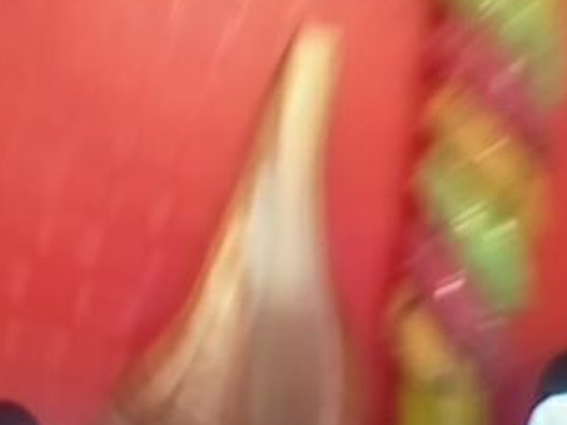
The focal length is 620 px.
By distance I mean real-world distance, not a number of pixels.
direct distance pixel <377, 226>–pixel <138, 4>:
0.052m
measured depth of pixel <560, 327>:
0.107m
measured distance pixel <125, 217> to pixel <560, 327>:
0.077m
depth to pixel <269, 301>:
0.097m
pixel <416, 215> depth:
0.100m
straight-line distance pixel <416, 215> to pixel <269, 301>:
0.028m
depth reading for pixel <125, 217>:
0.099m
